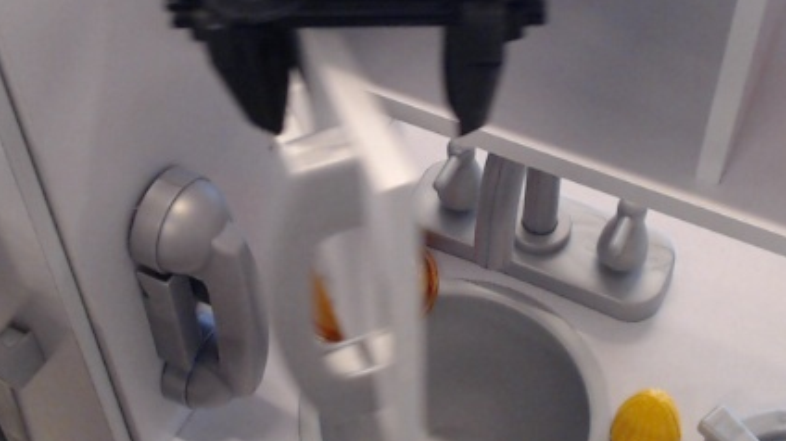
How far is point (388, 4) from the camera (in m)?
0.295
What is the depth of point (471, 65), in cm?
29.8
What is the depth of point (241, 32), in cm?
29.3
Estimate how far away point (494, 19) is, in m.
0.284
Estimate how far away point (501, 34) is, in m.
0.289
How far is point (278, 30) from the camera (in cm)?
32.6
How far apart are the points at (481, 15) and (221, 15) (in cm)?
6.7
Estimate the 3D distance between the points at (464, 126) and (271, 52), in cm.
5.8
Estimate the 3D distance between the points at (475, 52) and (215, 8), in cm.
6.9
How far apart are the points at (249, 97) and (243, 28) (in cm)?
2.9
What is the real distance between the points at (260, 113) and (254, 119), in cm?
0.4
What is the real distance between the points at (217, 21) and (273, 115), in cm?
4.1
